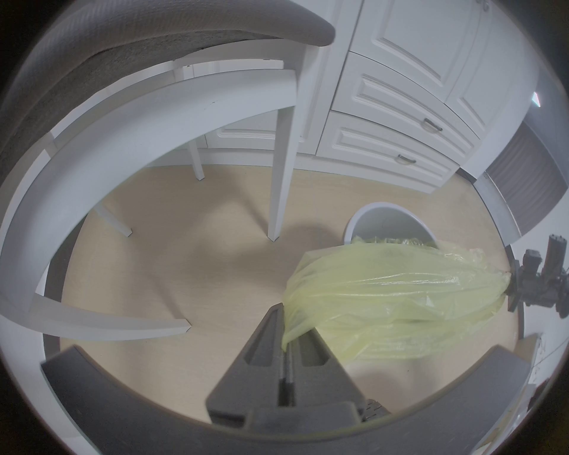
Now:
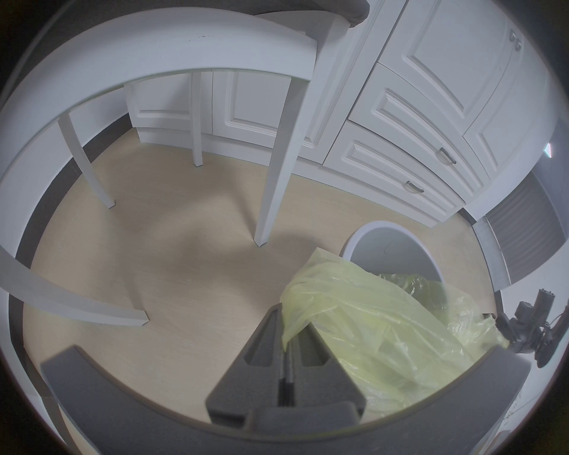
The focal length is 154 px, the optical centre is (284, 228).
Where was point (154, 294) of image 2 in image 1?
[190, 302]
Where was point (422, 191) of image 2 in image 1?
[415, 161]
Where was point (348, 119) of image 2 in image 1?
[332, 109]
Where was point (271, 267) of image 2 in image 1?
[287, 257]
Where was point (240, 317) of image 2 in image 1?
[270, 306]
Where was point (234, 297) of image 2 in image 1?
[261, 289]
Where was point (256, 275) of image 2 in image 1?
[276, 266]
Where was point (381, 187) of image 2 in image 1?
[374, 165]
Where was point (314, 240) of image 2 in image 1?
[320, 226]
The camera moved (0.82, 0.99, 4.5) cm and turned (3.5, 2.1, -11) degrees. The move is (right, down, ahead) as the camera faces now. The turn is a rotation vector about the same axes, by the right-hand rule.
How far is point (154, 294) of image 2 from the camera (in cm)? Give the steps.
Match in image 1: (190, 302)
Lens distortion: too large to triangulate
Estimated depth: about 25.7 cm
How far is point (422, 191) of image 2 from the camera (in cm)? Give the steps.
Match in image 1: (415, 161)
Lens distortion: too large to triangulate
Estimated depth: about 50.3 cm
